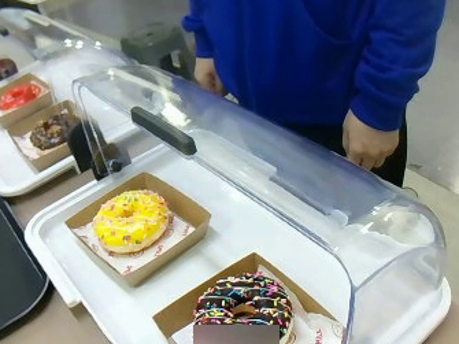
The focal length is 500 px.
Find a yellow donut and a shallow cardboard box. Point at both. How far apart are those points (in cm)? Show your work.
Yellow donut: at (130, 222), depth ~ 58.1 cm
Shallow cardboard box: at (182, 206), depth ~ 59.8 cm
Gap across the image ~ 6.5 cm
Depth gap = 59.8 - 58.1 = 1.7 cm
Straight-line distance = sqrt(gap across the image**2 + depth gap**2) = sqrt(6.5**2 + 1.7**2) = 6.7 cm
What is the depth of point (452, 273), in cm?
137.2
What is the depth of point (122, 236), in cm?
57.3
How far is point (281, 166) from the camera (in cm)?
38.6
